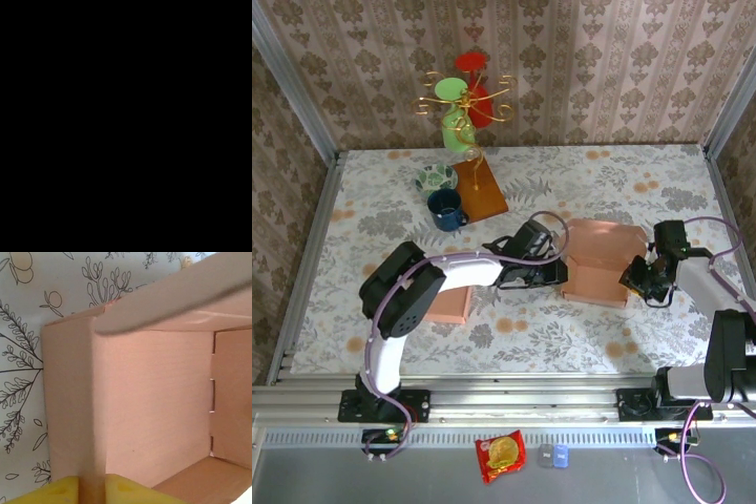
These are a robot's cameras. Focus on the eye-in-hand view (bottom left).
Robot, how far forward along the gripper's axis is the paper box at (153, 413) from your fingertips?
approximately 67 mm
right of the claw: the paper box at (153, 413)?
yes
